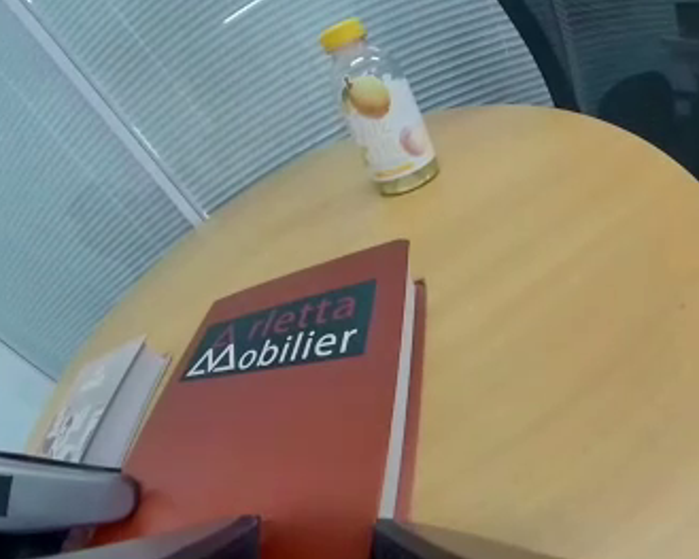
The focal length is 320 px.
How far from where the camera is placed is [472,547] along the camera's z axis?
68mm

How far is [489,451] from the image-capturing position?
0.112 meters

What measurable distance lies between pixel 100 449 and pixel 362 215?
1.082 ft

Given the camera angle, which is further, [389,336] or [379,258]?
[379,258]

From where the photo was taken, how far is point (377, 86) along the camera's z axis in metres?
0.277

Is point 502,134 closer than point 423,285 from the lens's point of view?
No

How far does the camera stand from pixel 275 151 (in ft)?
2.657

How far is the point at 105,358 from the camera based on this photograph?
0.299 m

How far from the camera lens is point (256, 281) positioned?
1.107 ft

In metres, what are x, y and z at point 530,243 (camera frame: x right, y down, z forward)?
(0.115, -0.026, 0.199)

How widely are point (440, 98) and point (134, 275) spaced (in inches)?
39.46

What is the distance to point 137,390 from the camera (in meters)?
0.250

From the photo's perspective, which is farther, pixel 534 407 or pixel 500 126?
pixel 500 126

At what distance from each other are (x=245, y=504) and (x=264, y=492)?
0.034ft

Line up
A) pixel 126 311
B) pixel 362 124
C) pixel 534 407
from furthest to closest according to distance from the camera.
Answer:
pixel 126 311 > pixel 362 124 > pixel 534 407

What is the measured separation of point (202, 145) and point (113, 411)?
2.417ft

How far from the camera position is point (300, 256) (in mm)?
333

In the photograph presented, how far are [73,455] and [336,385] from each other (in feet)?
0.806

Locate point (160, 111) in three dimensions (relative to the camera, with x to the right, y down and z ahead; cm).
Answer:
(-44.8, -44.0, 70.7)

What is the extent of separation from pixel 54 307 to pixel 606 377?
139.8 centimetres

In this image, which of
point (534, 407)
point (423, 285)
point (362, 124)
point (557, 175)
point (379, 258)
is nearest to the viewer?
point (534, 407)

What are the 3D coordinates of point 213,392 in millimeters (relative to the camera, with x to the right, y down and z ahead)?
(-71, 57, 150)

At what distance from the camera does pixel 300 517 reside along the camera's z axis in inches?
3.79
